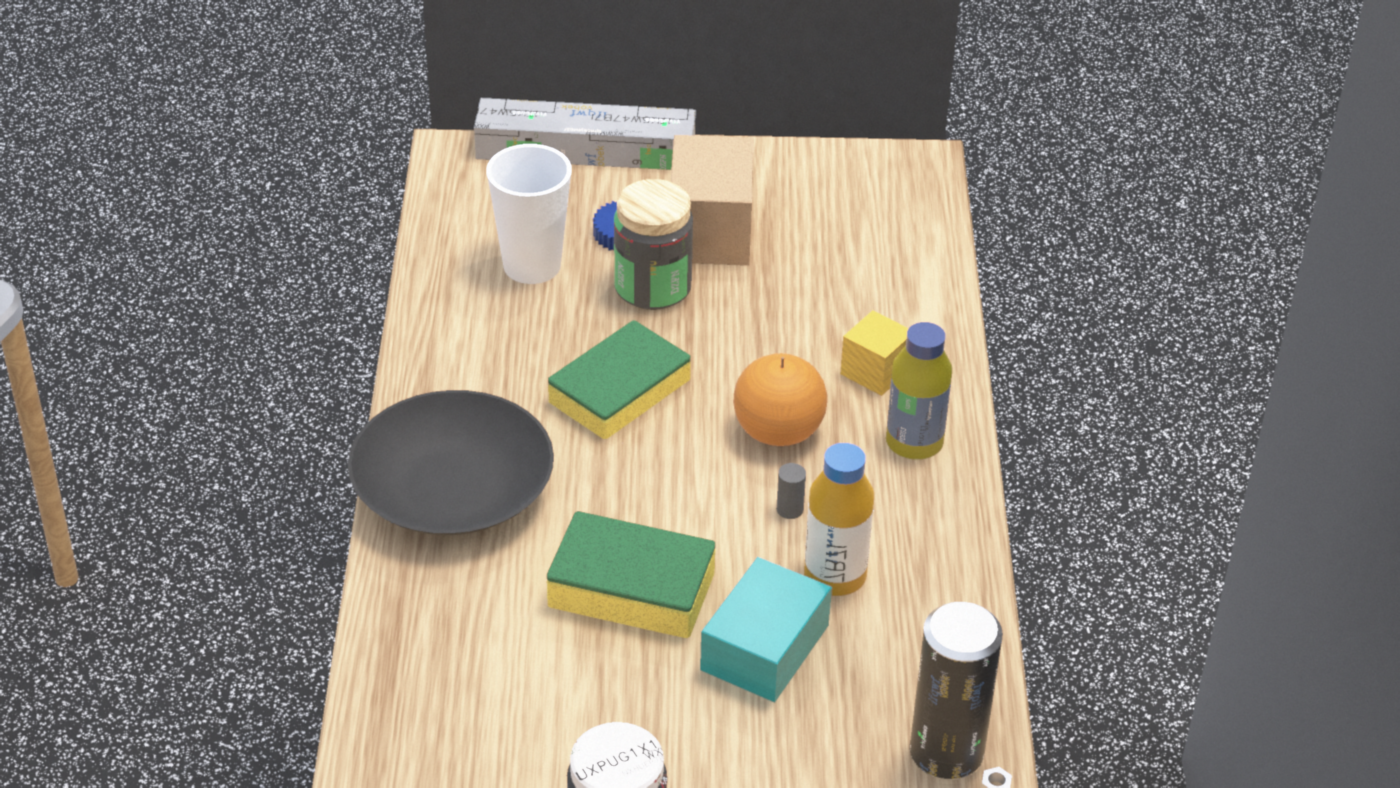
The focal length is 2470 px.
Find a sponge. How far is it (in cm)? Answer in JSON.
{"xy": [631, 574], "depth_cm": 182.6}
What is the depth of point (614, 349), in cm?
202.1
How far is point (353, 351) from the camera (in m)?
3.41
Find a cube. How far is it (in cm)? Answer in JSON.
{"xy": [872, 351], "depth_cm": 200.4}
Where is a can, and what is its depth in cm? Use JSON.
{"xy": [955, 690], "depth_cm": 166.6}
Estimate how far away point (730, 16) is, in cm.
243.7
